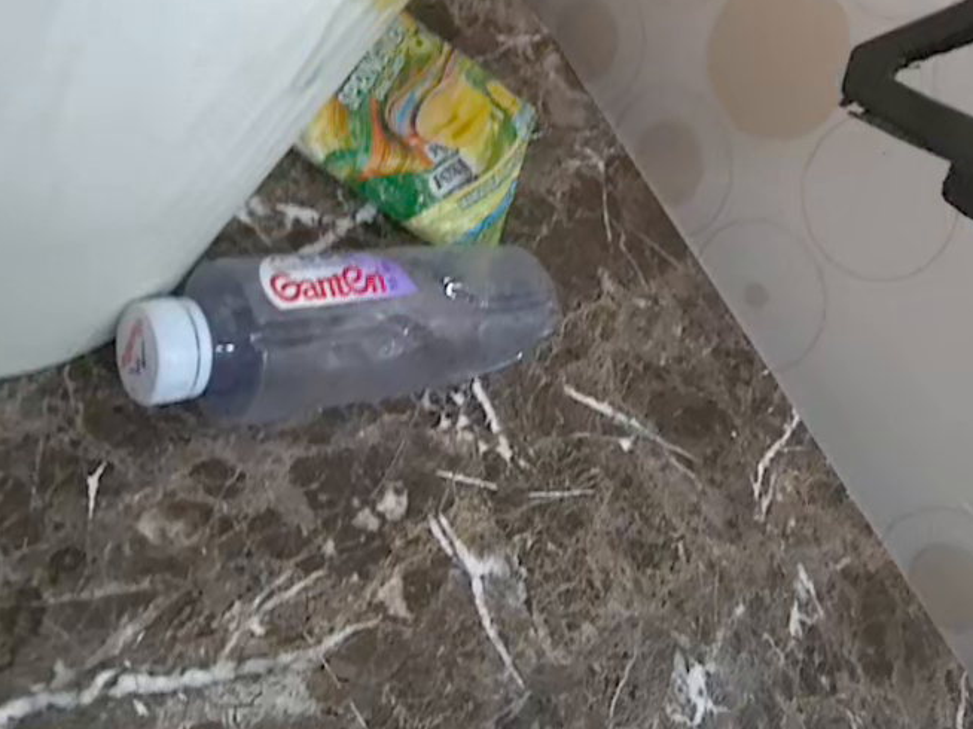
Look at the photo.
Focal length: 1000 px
Suppose the lens faces north horizontally: is the bottle at (278, 335) more to the west or east of the image centre?
A) west
B) east
A) west

Which is nearer to bumping into the bottom border of the picture: the bottle at (278, 335) or the green-yellow snack packet at (418, 131)?
A) the bottle
B) the green-yellow snack packet
A) the bottle

